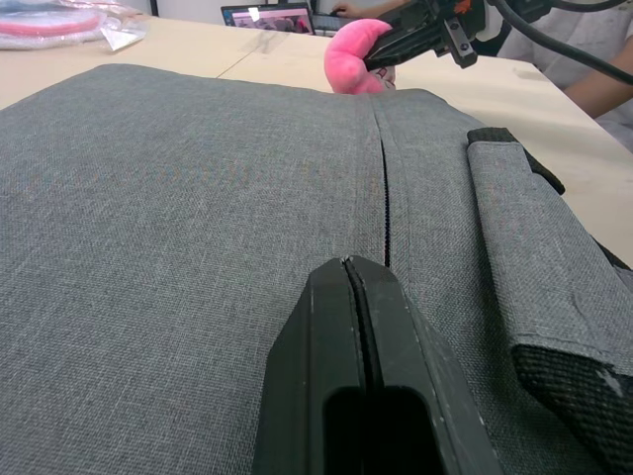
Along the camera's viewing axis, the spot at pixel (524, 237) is 4.1 in out.
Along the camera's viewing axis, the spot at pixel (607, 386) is 2.7 in out.
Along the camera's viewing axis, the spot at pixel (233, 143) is 6.2 in out.
